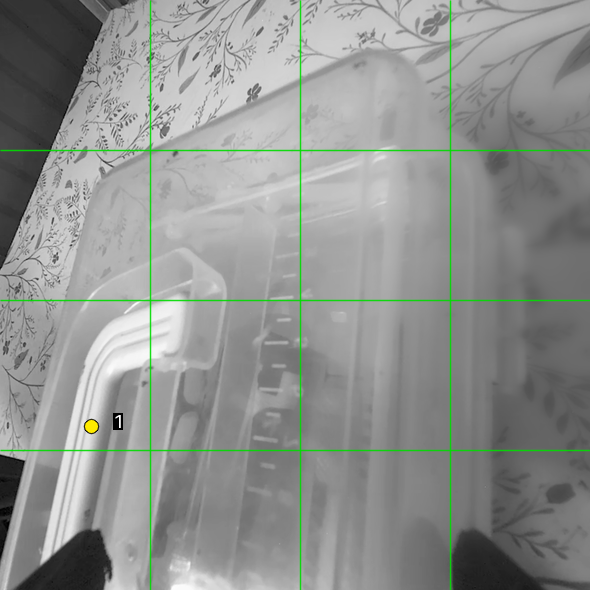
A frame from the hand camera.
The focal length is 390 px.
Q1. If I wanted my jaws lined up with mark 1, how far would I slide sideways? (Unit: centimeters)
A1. left by 6.4 centimeters

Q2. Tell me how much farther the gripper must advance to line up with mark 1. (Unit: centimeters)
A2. around 4.7 centimeters

